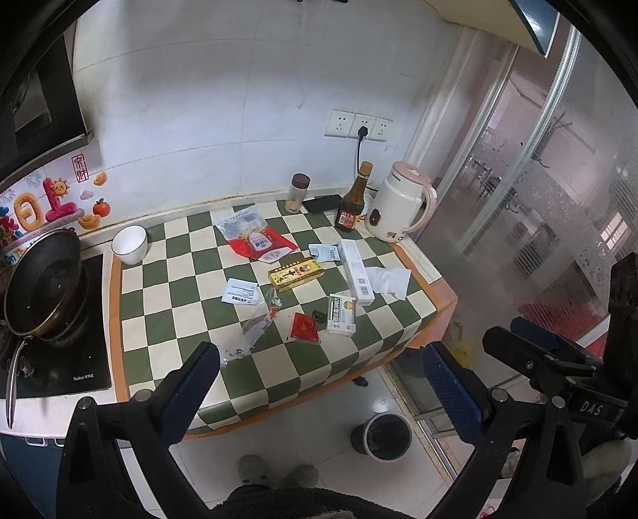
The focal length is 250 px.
* **the bin located at (382, 437) depth value:** 37.4 inches
* **estimated depth of the crumpled white tissue located at (389, 280):** 26.0 inches
* **depth of the small red packet located at (305, 327):** 20.8 inches
